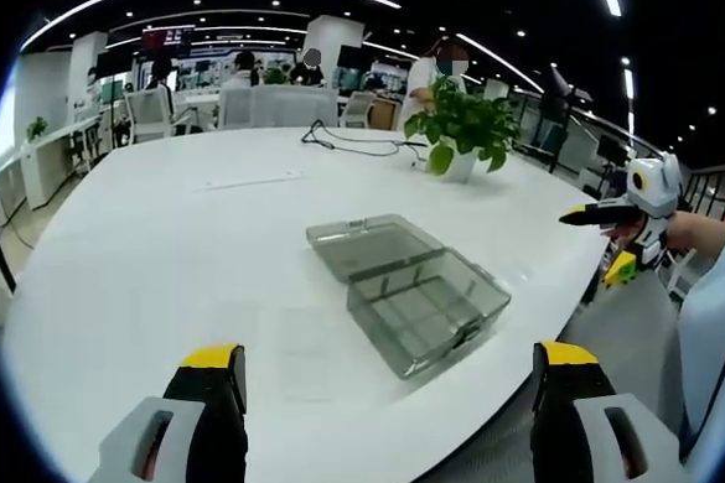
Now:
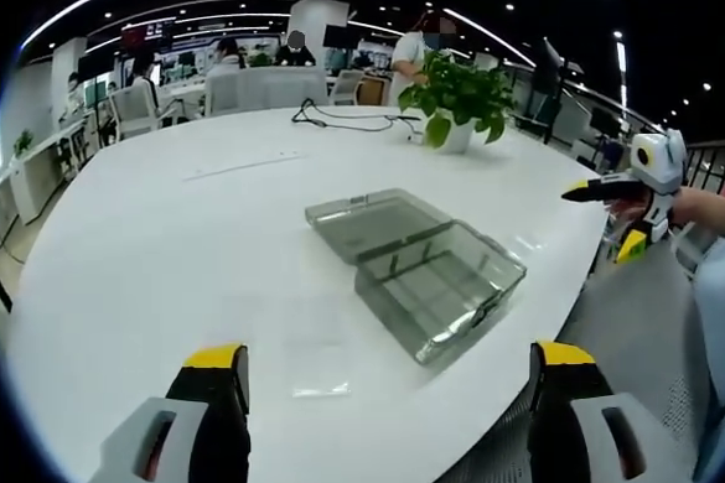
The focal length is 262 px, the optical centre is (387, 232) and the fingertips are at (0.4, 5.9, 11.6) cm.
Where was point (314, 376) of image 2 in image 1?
[304, 382]
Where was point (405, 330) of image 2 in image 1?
[389, 347]
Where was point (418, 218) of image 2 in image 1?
[411, 244]
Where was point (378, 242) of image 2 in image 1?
[372, 264]
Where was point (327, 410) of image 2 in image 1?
[313, 414]
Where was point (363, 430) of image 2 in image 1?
[345, 434]
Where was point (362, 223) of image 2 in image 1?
[358, 245]
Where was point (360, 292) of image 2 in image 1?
[350, 310]
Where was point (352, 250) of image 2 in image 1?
[346, 270]
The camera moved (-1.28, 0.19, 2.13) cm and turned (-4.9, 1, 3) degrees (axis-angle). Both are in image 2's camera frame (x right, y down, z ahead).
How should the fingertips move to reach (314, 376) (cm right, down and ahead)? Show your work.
Same point in image 1: (304, 382)
Lens distortion: too large to triangulate
Depth by eye ~ 18.2 cm
Right of the camera ~ -5.8 cm
Down from the camera ~ 11.5 cm
From the fingertips = (right, down, depth) - fingertips = (-5.8, 11.5, 18.2) - (0.4, 5.9, 11.6) = (-6.2, 5.6, 6.6) cm
Would closing now pinch that exact spot? no
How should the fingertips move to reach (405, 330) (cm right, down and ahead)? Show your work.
Same point in image 1: (389, 347)
Lens distortion: too large to triangulate
Depth by eye ~ 20.4 cm
Right of the camera ~ 1.5 cm
Down from the camera ~ 8.0 cm
From the fingertips = (right, down, depth) - fingertips = (1.5, 8.0, 20.4) - (0.4, 5.9, 11.6) = (1.1, 2.1, 8.8) cm
Would closing now pinch that exact spot? no
